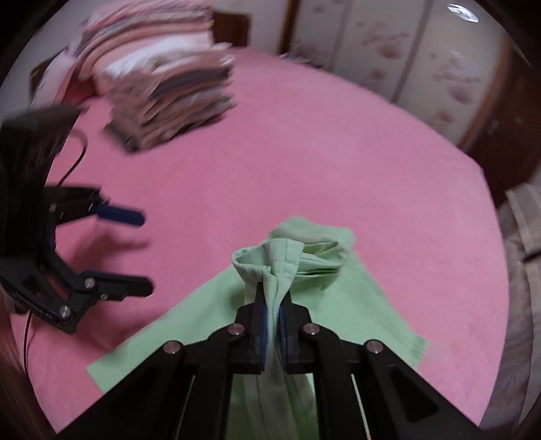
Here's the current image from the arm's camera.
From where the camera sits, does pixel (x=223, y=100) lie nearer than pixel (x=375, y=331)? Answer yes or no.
no
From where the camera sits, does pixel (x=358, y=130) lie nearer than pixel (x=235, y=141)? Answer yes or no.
no
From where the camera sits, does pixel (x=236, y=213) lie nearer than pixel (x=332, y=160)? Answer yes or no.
yes
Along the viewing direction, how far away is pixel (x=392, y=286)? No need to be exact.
~229mm
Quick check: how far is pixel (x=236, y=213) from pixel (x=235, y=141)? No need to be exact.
~187mm
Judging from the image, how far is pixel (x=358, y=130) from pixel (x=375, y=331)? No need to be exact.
~523mm
